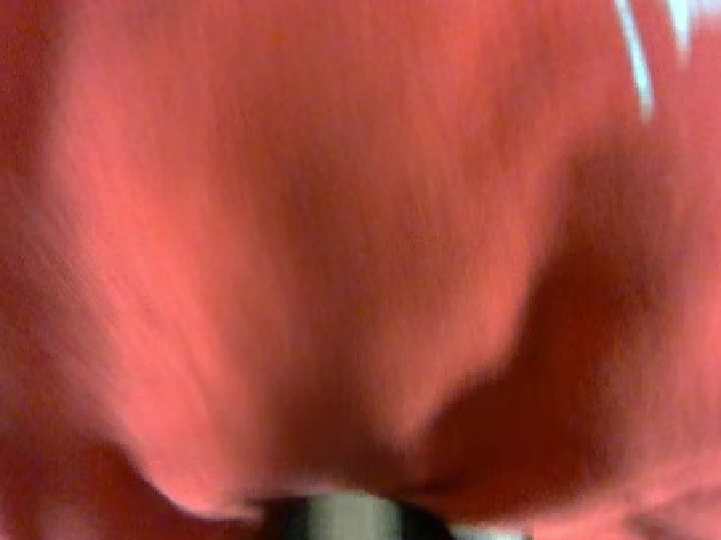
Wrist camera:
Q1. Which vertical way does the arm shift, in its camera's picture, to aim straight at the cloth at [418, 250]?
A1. Up.

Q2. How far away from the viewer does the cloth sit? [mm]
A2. 79 mm.

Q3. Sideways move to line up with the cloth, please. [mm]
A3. Right by 10 mm.

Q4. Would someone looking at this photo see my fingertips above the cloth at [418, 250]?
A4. No.

